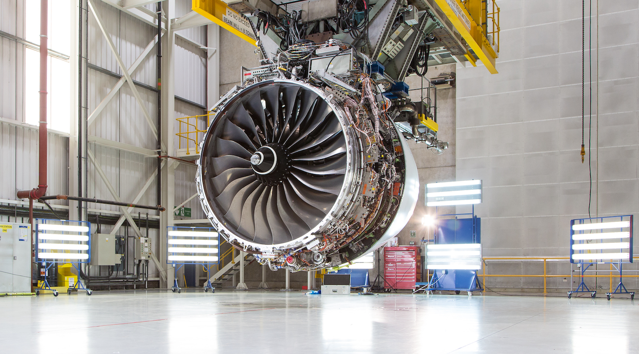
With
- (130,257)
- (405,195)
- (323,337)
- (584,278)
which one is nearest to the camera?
(323,337)

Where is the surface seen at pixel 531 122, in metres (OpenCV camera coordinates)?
(7.14, -1.84, 18.02)

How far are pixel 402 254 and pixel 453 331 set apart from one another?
41.6ft

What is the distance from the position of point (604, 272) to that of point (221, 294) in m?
11.9

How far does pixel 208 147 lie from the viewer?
6.82 m

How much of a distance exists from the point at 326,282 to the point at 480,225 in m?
5.54

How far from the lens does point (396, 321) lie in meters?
6.95

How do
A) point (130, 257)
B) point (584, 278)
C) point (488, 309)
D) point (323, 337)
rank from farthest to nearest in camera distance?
1. point (130, 257)
2. point (584, 278)
3. point (488, 309)
4. point (323, 337)

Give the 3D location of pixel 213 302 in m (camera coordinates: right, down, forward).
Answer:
(-2.31, 2.73, 11.70)

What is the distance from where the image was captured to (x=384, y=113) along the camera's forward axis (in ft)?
22.2

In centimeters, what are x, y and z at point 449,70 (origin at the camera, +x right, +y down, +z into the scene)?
(479, -393, 1970)

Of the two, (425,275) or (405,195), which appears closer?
(405,195)

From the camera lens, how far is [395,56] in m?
8.54

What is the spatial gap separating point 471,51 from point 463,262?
22.3ft

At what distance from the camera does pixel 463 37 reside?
34.1 feet

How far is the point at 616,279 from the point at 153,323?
15214 millimetres

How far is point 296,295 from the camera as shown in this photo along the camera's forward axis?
16.2 metres

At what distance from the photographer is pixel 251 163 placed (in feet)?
21.5

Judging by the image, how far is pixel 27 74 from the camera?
17.3 metres

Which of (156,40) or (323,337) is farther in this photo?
(156,40)

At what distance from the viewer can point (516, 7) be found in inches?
723

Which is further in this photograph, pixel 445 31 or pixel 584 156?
pixel 584 156

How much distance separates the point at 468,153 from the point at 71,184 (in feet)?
45.1
